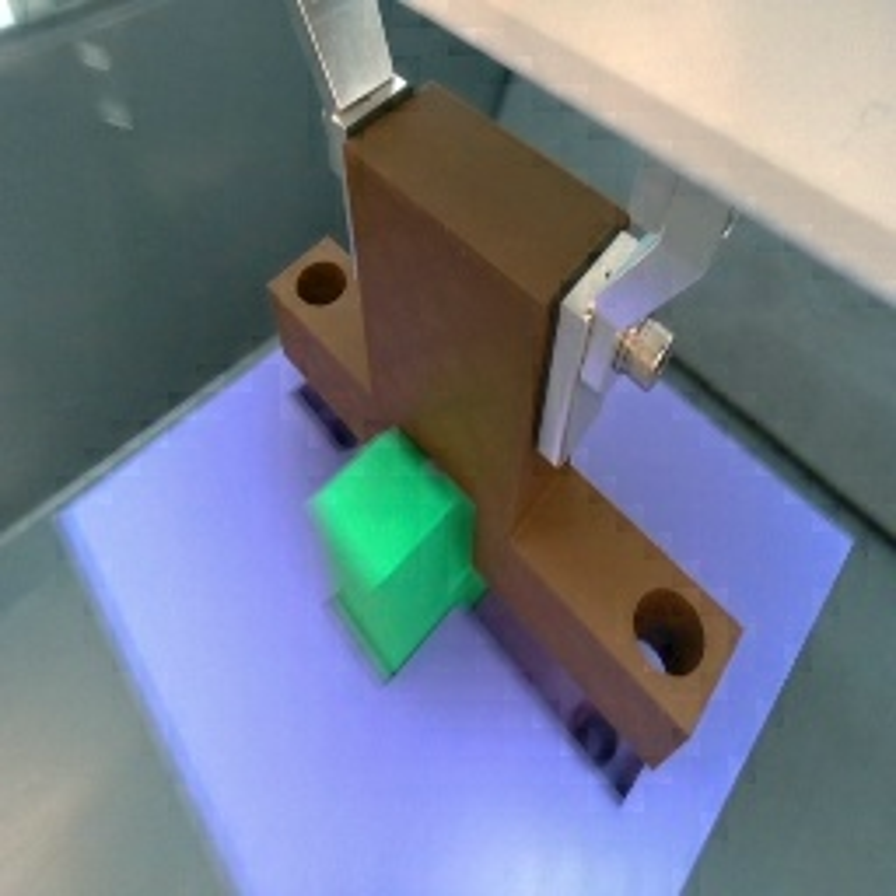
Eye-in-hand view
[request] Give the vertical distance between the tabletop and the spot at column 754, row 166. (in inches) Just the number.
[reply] 6.1
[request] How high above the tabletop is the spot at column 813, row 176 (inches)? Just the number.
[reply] 6.1
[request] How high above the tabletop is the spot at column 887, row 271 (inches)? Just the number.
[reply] 6.0
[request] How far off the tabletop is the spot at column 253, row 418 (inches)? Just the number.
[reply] 0.0
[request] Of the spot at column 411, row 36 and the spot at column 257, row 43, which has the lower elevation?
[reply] spot at column 411, row 36
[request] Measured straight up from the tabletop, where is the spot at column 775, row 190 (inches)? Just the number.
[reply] 6.0
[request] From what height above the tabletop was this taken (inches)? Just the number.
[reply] 7.4
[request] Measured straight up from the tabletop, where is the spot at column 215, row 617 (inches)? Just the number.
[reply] 0.0
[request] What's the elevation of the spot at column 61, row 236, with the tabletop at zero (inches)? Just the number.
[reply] 1.2
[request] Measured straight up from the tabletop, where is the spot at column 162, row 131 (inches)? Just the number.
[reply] 1.8
